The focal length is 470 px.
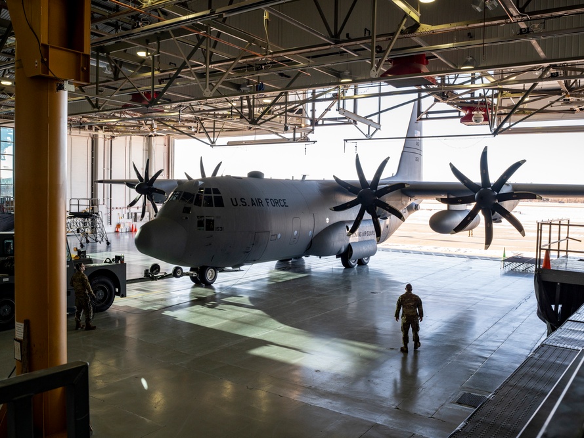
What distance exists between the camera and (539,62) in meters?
10.8

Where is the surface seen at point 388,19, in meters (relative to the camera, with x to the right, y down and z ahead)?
(2.63, -5.44, 12.97)

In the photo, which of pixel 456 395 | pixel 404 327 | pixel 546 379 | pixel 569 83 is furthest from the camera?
pixel 569 83

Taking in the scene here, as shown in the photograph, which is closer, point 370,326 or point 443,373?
point 443,373

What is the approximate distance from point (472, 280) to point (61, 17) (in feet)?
58.6

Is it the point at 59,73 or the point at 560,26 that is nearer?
the point at 59,73

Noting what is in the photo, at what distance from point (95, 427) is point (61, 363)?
113cm

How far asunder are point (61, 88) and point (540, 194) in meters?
15.1

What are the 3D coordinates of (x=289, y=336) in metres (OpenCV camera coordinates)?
(-0.07, 2.91, 11.74)

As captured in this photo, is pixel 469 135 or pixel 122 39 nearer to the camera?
pixel 122 39

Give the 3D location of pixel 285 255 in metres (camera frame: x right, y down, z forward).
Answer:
(-0.27, 1.48, 19.06)

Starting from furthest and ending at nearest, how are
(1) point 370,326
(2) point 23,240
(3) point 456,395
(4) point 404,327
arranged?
(1) point 370,326 > (4) point 404,327 > (3) point 456,395 > (2) point 23,240

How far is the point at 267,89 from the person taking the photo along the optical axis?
1427 cm

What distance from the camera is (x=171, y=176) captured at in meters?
42.3

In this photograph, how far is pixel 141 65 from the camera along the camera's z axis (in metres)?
16.1

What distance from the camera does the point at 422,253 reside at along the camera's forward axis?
28622mm

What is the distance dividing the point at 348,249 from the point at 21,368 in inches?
655

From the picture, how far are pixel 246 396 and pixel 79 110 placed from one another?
23.8 metres

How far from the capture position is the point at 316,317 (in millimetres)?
13651

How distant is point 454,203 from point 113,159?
98.6 ft

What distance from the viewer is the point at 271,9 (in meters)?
10.3

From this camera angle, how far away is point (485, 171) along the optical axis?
15.3m

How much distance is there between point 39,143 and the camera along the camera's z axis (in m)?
6.26
